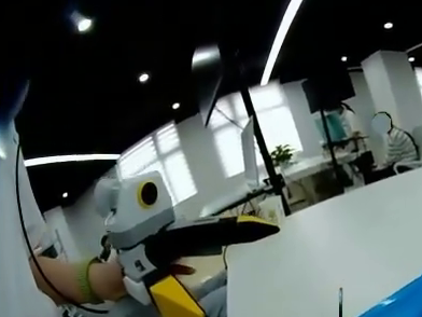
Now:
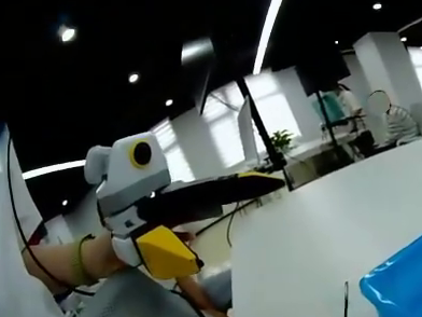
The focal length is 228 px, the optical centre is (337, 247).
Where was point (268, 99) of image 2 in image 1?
[273, 111]
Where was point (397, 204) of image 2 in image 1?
[386, 242]
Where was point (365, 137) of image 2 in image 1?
[365, 157]
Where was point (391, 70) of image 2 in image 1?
[396, 90]
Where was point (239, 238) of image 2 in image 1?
[235, 263]
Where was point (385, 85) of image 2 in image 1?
[390, 105]
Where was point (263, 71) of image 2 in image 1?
[270, 82]
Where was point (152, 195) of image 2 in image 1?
[157, 232]
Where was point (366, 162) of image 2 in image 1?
[360, 191]
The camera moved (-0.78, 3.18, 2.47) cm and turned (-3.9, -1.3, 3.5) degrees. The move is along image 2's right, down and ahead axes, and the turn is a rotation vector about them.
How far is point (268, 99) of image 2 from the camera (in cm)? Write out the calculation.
In image 1: (273, 111)
Lens distortion: too large to triangulate
Depth ≈ 338.0 cm
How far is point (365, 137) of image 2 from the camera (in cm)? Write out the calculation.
In image 1: (365, 157)
Lens distortion: too large to triangulate
Depth ≈ 227.2 cm
